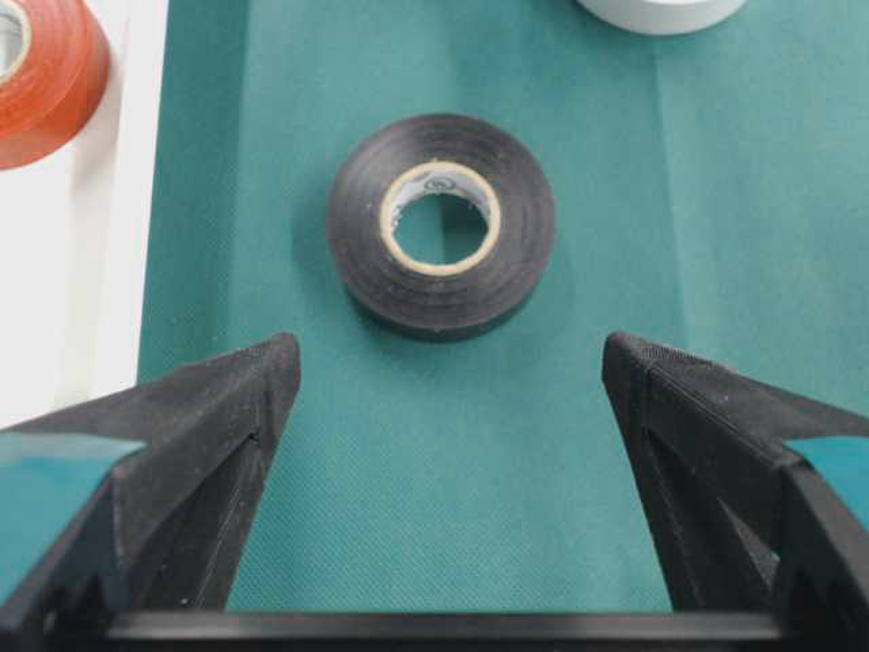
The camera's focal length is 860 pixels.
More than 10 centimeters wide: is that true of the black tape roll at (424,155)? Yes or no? no
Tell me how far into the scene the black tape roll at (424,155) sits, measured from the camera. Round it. 11 inches
